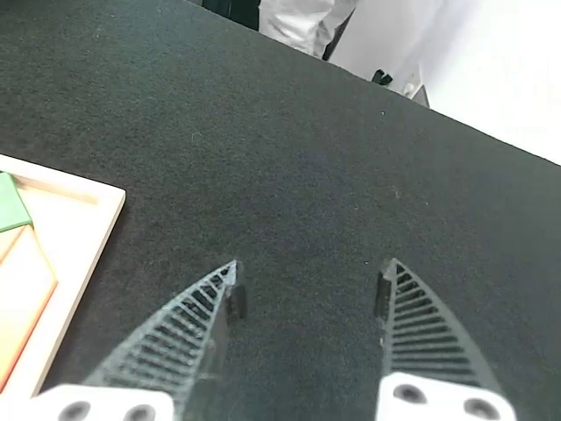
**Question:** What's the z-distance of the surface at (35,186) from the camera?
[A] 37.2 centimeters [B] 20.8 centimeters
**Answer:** B

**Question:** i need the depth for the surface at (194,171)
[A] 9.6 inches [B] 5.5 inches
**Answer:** A

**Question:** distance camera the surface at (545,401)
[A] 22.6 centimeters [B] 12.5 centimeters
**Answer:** A

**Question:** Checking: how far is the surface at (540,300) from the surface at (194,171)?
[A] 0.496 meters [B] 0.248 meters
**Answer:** B

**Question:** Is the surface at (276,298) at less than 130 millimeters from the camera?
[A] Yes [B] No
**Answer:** B

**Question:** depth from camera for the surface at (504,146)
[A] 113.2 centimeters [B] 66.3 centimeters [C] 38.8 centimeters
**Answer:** C

